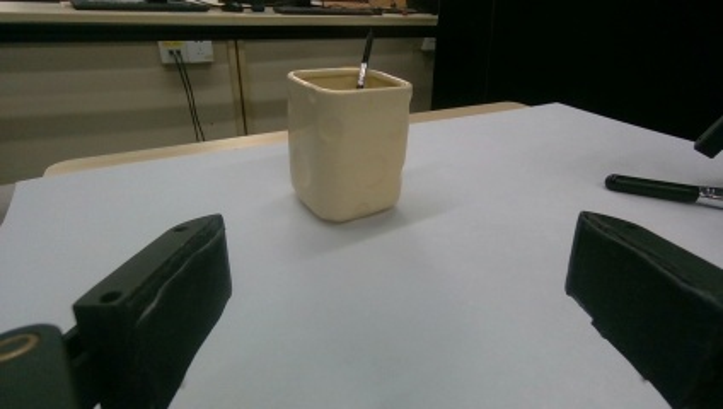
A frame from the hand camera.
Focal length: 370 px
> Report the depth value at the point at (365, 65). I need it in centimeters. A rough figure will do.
32 cm.
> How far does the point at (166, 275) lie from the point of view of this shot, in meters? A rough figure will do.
0.07 m.
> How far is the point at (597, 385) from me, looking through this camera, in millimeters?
189 mm.
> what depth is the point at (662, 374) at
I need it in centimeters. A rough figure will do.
7 cm.
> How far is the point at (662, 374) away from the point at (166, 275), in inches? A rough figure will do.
4 in.
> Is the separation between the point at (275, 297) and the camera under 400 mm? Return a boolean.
True
